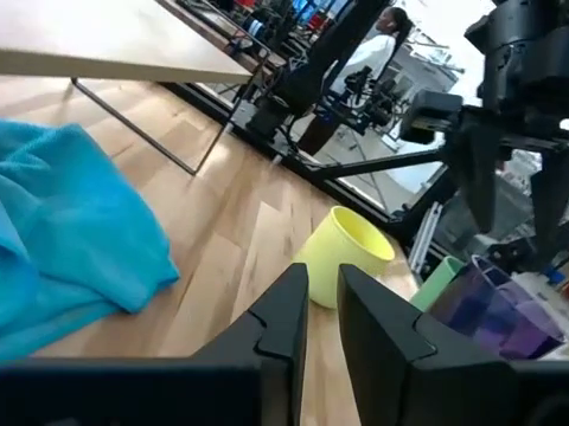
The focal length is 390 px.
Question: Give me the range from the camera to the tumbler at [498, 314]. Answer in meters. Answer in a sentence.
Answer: From the lens, the tumbler at [498, 314] is about 0.283 meters away.

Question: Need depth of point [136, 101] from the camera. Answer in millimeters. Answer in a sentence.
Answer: From where the picture was taken, point [136, 101] is about 586 millimeters away.

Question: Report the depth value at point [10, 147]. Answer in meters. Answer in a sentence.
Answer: The depth of point [10, 147] is 0.304 meters.

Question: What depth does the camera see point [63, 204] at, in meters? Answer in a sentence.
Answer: From where the picture was taken, point [63, 204] is about 0.287 meters away.

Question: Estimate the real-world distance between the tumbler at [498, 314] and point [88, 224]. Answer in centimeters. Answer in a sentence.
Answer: Measured in 3D, the distance from the tumbler at [498, 314] to point [88, 224] is 31.0 centimeters.

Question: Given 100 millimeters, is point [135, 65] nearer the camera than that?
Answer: No.

